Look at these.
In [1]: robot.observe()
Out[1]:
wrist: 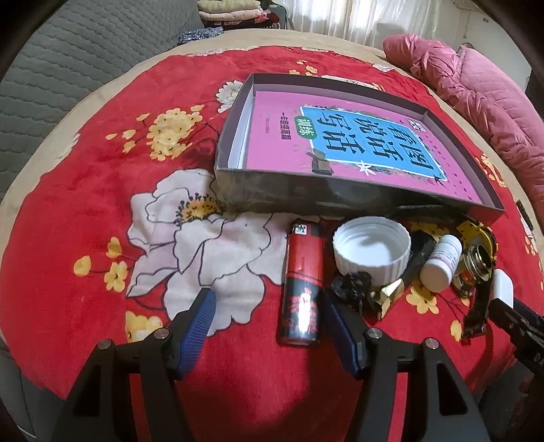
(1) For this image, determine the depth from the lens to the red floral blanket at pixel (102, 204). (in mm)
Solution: 134
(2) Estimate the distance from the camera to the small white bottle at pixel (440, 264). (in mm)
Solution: 108
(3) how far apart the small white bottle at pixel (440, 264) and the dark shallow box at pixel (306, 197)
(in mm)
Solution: 107
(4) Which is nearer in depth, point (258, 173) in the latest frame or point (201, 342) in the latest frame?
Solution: point (201, 342) in the latest frame
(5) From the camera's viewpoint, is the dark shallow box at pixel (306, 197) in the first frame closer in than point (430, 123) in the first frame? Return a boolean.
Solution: true
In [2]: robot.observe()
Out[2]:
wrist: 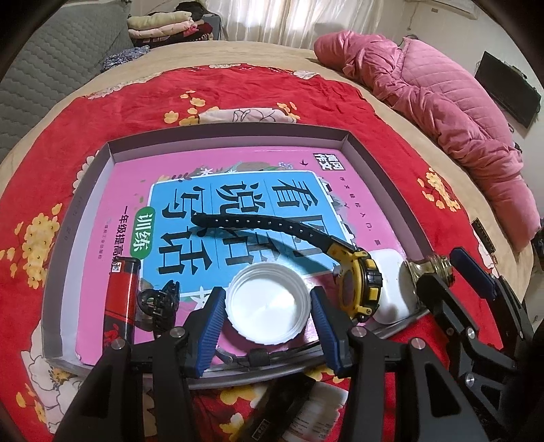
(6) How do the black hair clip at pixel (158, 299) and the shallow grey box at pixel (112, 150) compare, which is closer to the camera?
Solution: black hair clip
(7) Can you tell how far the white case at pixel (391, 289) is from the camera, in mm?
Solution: 126
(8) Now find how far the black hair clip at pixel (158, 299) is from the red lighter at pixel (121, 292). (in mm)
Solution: 35
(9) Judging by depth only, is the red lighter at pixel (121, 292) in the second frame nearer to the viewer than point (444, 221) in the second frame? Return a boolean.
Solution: true
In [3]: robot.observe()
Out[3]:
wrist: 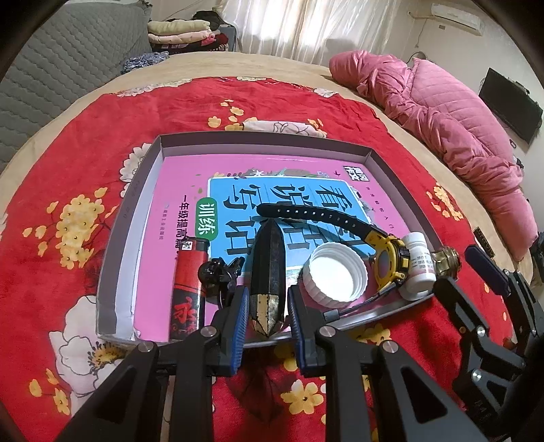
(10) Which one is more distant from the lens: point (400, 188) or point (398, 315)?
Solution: point (400, 188)
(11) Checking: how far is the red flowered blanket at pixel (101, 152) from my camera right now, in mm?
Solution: 208
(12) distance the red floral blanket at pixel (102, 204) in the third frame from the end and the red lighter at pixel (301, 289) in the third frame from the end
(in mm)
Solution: 171
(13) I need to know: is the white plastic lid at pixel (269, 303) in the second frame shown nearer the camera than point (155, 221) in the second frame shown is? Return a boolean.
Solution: true
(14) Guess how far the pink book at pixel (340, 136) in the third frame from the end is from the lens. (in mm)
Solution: 188
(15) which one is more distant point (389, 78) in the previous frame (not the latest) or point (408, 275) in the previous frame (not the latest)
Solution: point (389, 78) in the previous frame (not the latest)
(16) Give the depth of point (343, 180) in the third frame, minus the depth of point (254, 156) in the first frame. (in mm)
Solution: 85
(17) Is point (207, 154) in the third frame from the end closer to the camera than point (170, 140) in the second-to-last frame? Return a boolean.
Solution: true
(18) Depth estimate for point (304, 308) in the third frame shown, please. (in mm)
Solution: 94
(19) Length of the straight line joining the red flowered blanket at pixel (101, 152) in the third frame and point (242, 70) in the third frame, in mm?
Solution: 687
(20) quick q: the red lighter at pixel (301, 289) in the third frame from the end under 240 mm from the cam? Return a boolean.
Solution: true
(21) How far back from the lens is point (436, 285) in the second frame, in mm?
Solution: 89
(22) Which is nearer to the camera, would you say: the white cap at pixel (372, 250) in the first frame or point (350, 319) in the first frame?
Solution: point (350, 319) in the first frame
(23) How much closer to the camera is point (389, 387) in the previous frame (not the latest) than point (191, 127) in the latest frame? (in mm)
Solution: 146
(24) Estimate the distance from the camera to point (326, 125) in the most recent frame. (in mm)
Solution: 360
